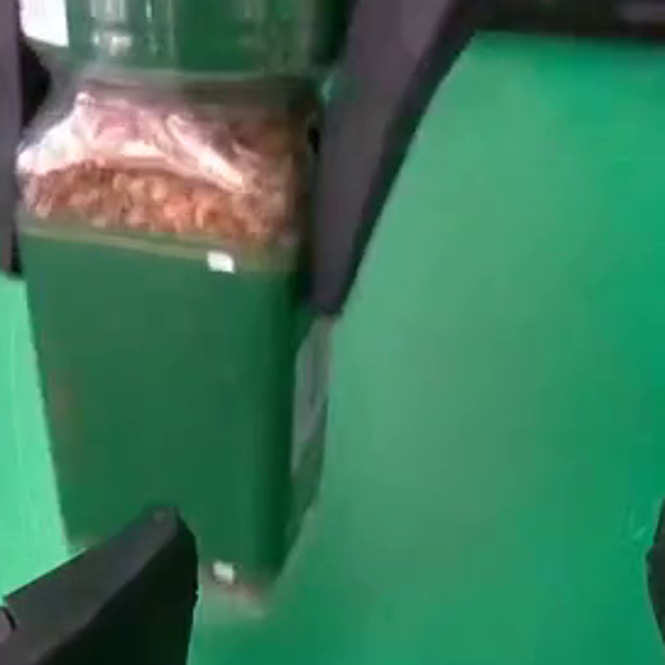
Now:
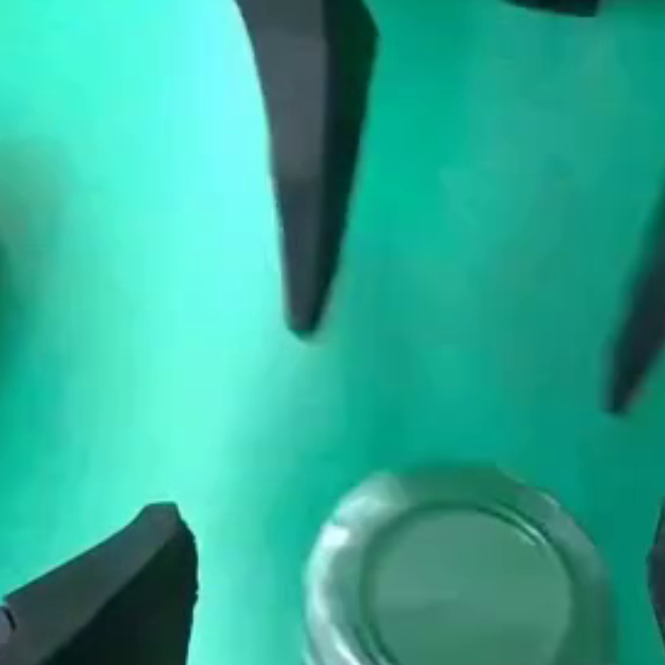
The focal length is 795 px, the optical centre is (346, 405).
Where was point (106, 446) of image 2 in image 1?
out of view
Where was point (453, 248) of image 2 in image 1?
hidden
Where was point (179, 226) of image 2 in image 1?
hidden
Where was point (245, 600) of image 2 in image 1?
hidden
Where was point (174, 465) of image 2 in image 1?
hidden
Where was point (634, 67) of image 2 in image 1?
[541, 99]
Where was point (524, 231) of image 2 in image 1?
[430, 229]
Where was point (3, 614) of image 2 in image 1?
on the gripper
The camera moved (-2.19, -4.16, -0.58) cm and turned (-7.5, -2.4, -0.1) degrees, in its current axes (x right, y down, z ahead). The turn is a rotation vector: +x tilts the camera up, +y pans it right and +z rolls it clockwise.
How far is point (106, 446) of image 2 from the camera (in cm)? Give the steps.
Match in image 1: out of view, so can't triangulate
Depth ≈ 24.1 cm
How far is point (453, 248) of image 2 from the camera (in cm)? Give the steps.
Match in image 1: hidden, so can't triangulate
Depth ≈ 29.5 cm
